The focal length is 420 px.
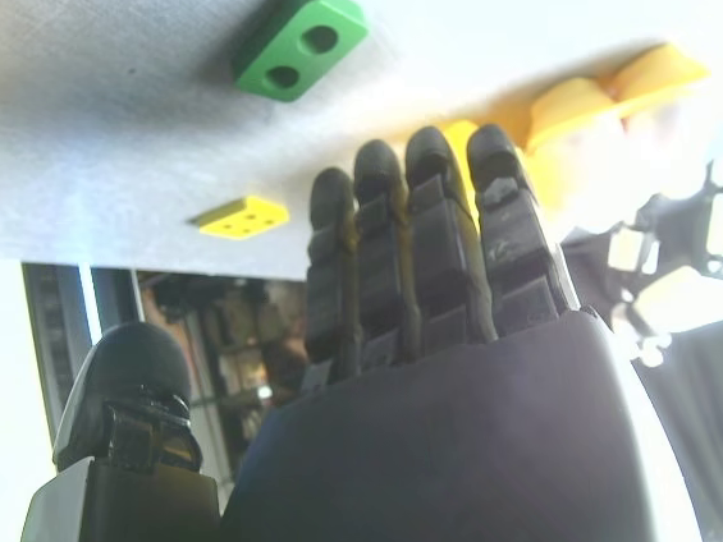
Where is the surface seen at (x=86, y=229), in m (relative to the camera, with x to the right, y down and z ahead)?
(-0.146, -0.022, 0.229)

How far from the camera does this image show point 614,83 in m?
0.202

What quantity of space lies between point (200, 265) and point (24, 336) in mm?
210

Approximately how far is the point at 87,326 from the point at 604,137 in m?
0.478

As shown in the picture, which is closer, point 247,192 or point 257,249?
point 247,192

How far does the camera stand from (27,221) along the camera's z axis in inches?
8.05

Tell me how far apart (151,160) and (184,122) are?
3.1 centimetres

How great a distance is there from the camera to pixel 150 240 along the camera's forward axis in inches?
10.50

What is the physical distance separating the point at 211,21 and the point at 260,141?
69 millimetres

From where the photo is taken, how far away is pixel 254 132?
18.2 centimetres

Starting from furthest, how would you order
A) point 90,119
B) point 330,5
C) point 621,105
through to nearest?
1. point 621,105
2. point 90,119
3. point 330,5

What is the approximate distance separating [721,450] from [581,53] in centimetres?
88.8

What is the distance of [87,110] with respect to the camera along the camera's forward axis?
0.143 m

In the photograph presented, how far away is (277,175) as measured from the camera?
22.7 cm

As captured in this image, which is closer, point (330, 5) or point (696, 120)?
point (330, 5)

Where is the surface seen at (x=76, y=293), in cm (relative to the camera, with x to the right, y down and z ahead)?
(-29.4, 2.3, 43.9)

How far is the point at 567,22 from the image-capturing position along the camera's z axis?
162mm

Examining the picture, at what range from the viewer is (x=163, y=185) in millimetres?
206

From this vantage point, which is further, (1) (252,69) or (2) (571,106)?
(2) (571,106)

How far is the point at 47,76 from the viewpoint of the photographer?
124 millimetres

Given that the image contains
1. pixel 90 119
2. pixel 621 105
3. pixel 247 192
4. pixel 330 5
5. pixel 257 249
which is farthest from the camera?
pixel 257 249

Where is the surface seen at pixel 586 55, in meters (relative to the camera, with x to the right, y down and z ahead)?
(0.098, -0.094, 0.187)

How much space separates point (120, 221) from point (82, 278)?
0.275 meters
